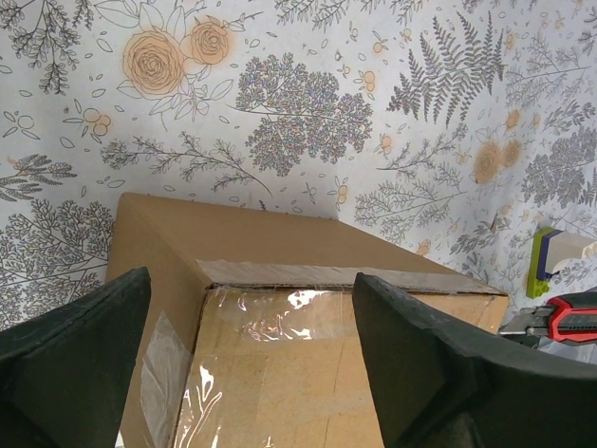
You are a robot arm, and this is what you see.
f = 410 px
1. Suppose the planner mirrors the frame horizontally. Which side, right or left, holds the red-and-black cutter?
left
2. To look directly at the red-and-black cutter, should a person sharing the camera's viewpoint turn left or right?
right
